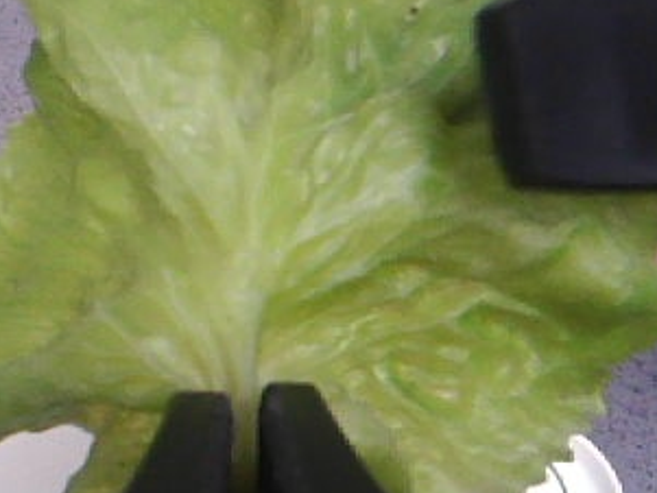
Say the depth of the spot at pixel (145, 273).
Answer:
13.5 cm
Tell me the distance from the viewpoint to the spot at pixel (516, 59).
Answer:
12.7 cm
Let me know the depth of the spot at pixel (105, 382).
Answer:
13.0 cm
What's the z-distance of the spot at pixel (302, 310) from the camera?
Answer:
13.7 cm
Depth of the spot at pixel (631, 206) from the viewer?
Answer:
14.8 cm
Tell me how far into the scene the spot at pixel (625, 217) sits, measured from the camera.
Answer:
14.8 cm
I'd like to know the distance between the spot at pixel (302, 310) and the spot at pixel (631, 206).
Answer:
4.7 cm
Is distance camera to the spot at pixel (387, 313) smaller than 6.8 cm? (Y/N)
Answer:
N
